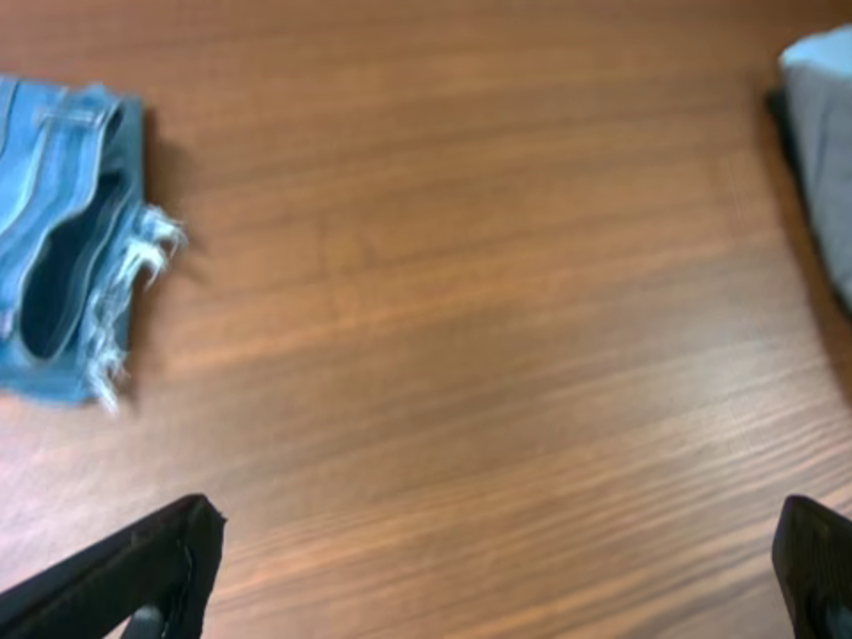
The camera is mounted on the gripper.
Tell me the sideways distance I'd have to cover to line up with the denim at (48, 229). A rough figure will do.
27 centimetres to the left or so.
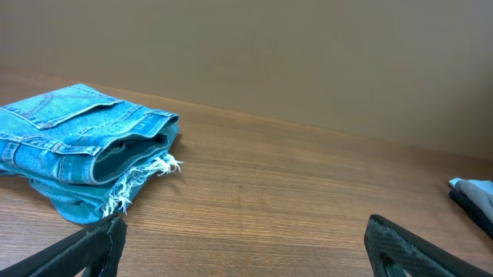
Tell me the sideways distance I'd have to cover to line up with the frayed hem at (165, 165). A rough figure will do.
11 centimetres to the left or so.
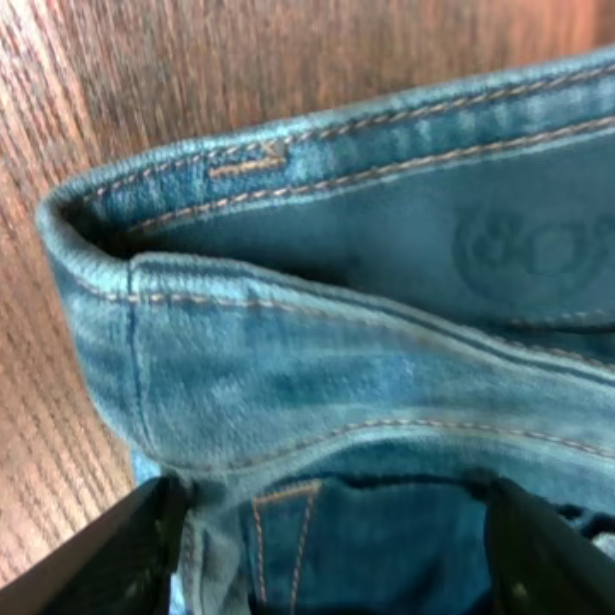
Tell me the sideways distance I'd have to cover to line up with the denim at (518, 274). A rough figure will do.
3 centimetres to the right or so.
